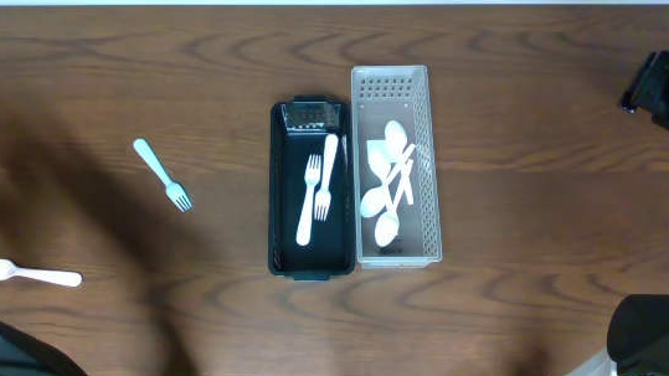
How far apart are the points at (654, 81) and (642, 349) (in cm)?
32.0
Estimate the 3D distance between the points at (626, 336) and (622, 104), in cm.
29.3
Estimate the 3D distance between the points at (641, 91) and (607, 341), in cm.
28.5
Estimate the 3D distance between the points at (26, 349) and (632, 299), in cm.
50.4
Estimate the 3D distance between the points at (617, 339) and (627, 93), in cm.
30.0
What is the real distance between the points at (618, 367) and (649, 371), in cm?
3.1
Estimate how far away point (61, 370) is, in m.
0.454
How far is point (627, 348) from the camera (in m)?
0.483
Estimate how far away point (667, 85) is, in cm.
61.7
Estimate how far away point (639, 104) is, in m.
0.623
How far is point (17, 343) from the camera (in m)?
0.420
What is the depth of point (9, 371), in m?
0.417
